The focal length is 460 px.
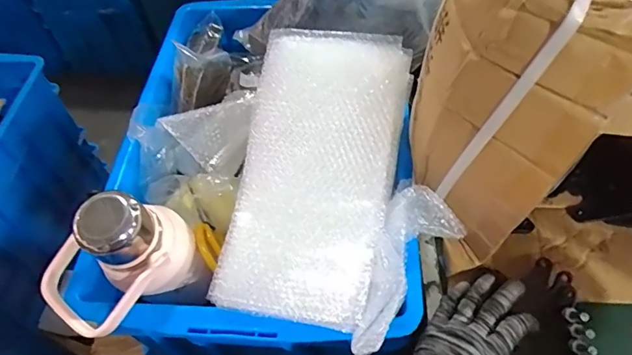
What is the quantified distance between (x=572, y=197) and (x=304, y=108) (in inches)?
13.02

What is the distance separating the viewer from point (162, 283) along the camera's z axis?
490 mm

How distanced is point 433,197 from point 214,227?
0.29m

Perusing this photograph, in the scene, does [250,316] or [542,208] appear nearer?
[250,316]

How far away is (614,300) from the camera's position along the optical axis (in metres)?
0.47

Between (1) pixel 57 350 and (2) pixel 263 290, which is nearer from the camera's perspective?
(2) pixel 263 290

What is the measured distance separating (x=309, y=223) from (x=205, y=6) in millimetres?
492

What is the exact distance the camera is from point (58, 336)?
93.8 cm

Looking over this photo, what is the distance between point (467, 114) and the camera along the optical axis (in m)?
0.40

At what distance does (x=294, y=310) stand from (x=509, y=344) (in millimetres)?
196

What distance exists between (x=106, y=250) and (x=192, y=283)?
0.444 feet

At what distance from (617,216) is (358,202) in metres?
0.30

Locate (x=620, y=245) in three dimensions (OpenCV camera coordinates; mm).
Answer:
(334, 75, 504)

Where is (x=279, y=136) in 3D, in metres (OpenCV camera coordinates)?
(-0.040, -0.045, 0.499)

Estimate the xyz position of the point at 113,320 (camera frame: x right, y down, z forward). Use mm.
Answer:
(-198, 141, 450)

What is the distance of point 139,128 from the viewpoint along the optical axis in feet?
1.90

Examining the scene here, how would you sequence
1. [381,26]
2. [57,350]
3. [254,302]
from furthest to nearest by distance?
[57,350] > [381,26] > [254,302]

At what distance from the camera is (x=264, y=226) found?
482 mm

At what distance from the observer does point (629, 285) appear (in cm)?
48.2

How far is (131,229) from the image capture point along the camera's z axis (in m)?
0.44

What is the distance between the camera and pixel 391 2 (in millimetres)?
502

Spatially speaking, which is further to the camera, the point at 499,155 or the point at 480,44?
the point at 499,155

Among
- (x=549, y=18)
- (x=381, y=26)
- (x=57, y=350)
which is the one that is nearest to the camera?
(x=549, y=18)
